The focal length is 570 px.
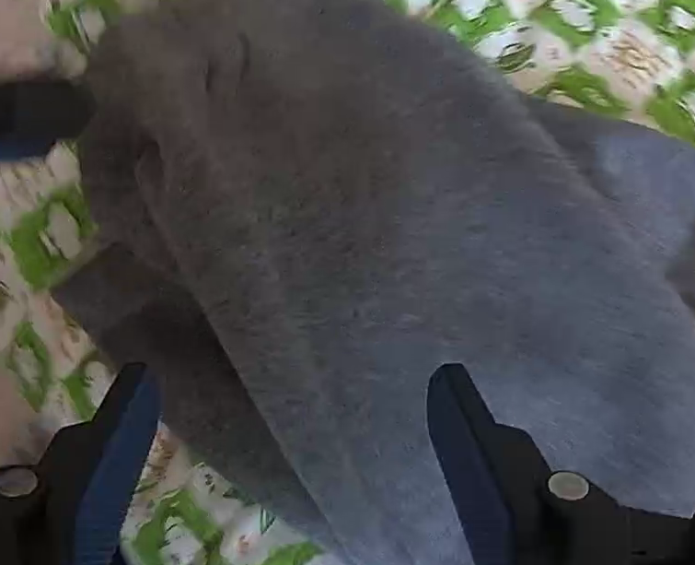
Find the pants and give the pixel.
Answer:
(388, 207)

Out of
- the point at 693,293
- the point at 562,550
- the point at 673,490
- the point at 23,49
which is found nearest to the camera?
the point at 562,550

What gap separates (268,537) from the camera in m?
0.20

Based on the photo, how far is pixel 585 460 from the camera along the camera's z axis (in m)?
0.15

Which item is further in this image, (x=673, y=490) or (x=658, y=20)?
(x=658, y=20)

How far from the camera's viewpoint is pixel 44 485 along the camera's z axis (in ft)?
0.25

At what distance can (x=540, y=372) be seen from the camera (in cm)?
16.3

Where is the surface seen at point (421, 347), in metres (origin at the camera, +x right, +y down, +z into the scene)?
(0.022, 0.020, 0.168)

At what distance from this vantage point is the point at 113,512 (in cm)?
8.5

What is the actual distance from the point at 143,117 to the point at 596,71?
0.22 meters

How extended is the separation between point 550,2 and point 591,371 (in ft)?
0.72

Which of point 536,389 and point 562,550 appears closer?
point 562,550

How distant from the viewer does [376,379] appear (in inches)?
6.66

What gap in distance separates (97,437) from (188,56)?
0.17 m

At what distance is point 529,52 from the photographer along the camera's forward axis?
267 millimetres

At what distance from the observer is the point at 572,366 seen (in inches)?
6.35

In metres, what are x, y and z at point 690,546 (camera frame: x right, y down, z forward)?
(0.049, 0.038, 0.063)

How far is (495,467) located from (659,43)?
10.66 inches
